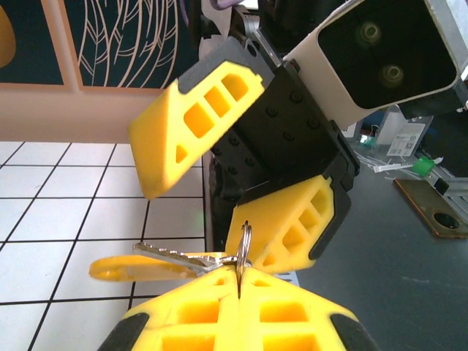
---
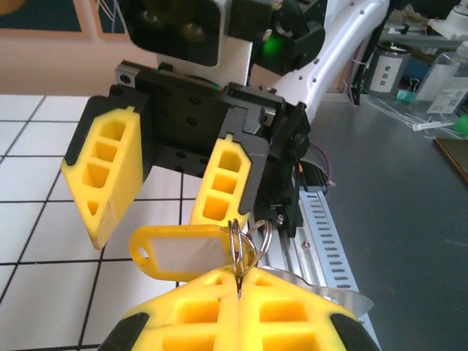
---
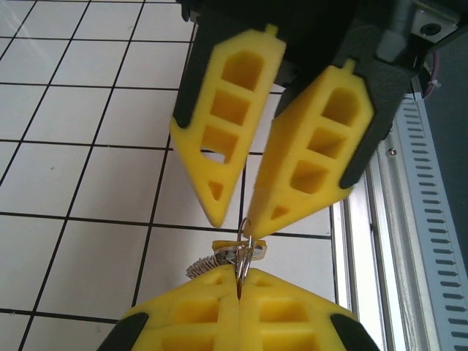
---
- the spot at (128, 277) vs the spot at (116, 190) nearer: spot at (128, 277)
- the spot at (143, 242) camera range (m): 0.314
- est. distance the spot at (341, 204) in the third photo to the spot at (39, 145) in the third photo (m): 0.387
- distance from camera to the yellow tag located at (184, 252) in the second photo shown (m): 0.108
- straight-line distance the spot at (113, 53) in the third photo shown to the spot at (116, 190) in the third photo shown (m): 0.238
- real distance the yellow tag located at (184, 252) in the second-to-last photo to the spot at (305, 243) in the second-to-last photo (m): 0.329
